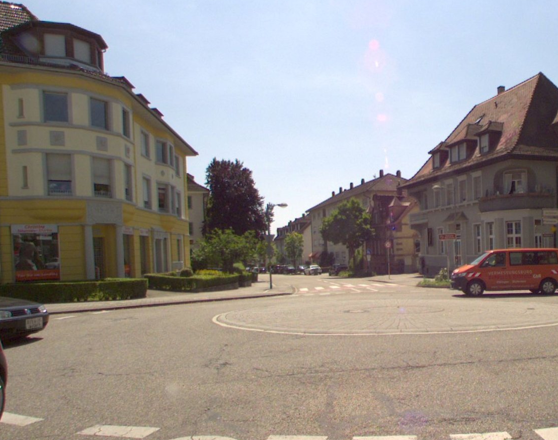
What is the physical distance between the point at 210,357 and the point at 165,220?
31044mm

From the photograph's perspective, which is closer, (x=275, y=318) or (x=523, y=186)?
(x=275, y=318)

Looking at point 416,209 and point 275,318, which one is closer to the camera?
point 275,318

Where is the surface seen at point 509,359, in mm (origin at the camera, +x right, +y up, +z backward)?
(3196, -1914, -6151)

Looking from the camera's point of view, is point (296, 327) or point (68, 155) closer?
point (296, 327)

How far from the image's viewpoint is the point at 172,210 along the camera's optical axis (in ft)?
130

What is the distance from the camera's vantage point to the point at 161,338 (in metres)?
10.5

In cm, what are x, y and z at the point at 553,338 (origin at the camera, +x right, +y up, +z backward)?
(467, -198, -739)

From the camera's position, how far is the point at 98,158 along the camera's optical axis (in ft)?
93.4

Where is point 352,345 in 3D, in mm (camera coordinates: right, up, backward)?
(1224, -2034, -7806)

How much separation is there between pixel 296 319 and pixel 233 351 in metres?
3.77

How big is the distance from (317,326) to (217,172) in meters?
48.6

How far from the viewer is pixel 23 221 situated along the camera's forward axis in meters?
27.3

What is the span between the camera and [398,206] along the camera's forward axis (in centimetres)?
5298

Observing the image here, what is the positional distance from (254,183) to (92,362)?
51989mm

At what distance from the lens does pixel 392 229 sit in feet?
173

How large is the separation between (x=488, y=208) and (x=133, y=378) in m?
29.2

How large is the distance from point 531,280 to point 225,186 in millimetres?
43684

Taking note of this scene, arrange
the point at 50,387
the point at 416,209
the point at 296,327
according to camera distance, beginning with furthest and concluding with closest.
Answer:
the point at 416,209, the point at 296,327, the point at 50,387

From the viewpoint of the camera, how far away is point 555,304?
13361mm

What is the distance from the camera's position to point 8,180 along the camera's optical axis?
27.4m

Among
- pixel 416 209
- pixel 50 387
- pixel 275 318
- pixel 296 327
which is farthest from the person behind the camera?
pixel 416 209

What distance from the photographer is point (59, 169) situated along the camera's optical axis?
27.5 m
